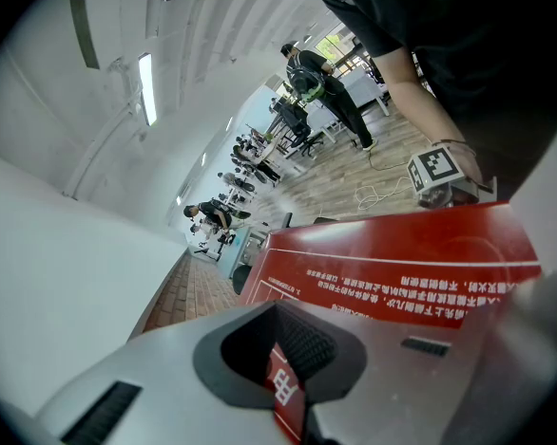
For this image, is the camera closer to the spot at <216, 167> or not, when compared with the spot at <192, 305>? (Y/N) N
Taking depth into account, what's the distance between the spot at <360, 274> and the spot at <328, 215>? about 179 centimetres
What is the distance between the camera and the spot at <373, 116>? about 186 centimetres
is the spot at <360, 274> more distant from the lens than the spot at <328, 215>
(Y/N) N
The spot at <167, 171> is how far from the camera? about 243 centimetres
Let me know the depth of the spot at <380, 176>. about 140 centimetres
